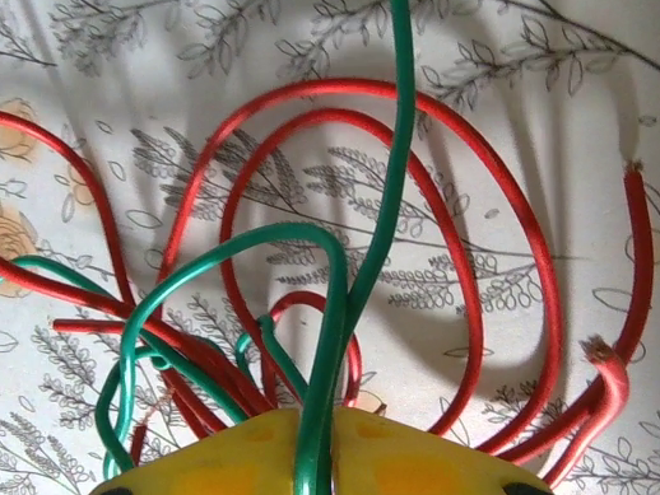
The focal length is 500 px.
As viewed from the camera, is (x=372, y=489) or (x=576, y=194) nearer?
(x=372, y=489)

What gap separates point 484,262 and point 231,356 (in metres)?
0.071

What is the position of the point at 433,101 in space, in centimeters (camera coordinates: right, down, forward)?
(2.2, -3.2, 10.8)

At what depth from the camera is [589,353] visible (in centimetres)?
11.1

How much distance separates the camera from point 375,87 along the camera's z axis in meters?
0.110

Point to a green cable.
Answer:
(338, 307)

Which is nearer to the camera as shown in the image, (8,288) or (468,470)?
(468,470)

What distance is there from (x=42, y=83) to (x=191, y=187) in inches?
2.11

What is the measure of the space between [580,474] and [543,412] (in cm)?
1.7

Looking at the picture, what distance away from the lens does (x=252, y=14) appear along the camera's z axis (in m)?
0.115

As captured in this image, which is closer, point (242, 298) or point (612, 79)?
point (612, 79)

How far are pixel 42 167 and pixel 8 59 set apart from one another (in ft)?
0.103

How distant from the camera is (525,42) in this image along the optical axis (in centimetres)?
10.2

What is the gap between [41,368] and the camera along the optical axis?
15.4cm

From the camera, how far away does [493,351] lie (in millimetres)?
117

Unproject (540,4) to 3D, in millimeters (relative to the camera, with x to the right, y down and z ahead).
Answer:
(42, -49, 100)

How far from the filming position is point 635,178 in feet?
0.336

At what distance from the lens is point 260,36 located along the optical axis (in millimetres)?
115
